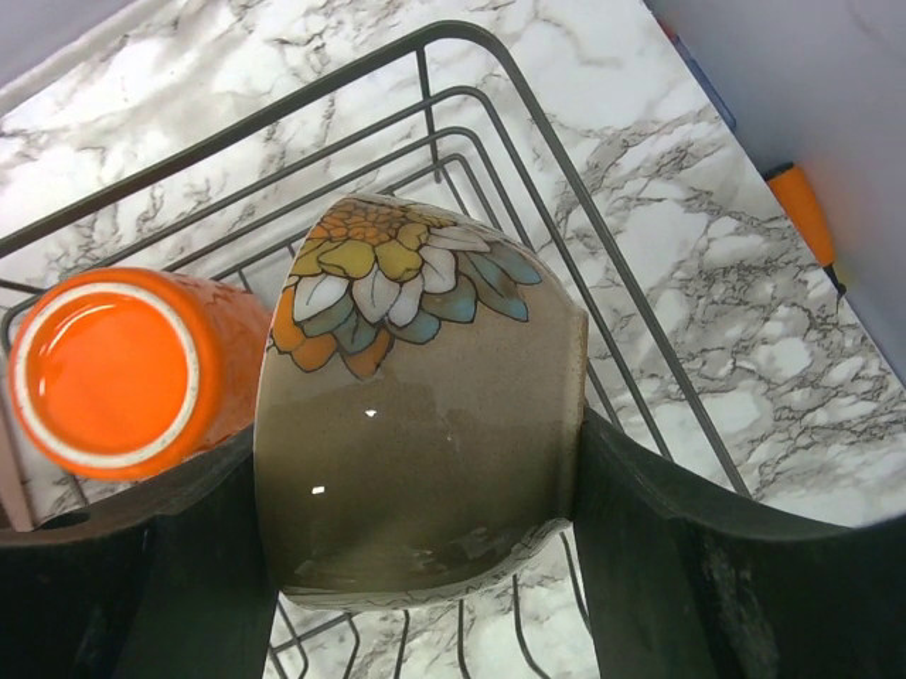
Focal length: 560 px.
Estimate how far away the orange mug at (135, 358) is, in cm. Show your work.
Real size ≈ 7.8 cm
Endpoints: (115, 479), (151, 272)
Apparent size = √((151 - 115)² + (479 - 272)²) = 210 px
Depth = focal length × real size / apparent size = 560 × 7.8 / 210 = 20.8 cm
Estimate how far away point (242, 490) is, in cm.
9.7
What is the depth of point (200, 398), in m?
0.206
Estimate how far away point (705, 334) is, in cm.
30.8
